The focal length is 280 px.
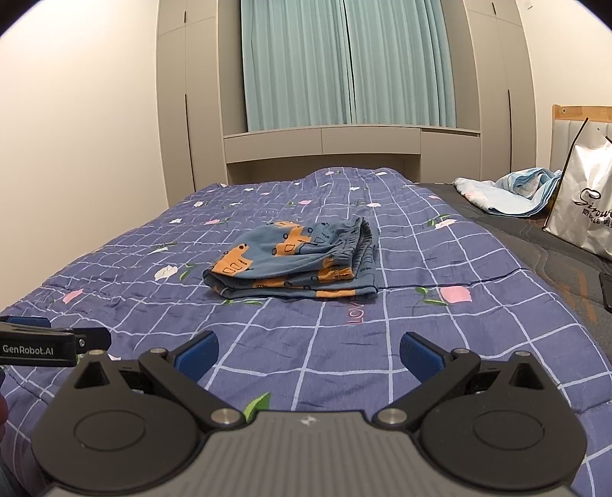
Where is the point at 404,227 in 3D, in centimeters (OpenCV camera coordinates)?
(18.7, -7.4, 53.3)

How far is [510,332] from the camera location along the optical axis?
0.206 meters

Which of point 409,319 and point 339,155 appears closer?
point 409,319

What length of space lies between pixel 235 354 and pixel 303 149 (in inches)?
69.42

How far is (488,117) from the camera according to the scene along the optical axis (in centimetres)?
149.5

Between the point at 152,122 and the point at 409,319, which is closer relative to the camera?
the point at 409,319

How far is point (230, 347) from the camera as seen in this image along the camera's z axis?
228 mm

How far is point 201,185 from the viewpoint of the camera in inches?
75.88

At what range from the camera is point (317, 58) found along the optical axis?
185.4cm

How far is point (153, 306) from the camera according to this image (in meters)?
0.338

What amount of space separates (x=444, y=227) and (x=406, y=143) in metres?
1.461

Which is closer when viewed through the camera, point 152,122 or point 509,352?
point 509,352

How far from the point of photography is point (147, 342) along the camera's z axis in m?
0.267

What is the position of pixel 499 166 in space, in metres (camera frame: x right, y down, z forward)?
(1.371, -0.710, 1.620)

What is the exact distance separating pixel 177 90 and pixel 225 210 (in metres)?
1.548

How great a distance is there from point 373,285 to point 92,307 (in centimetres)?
39.6

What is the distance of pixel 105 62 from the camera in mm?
1063
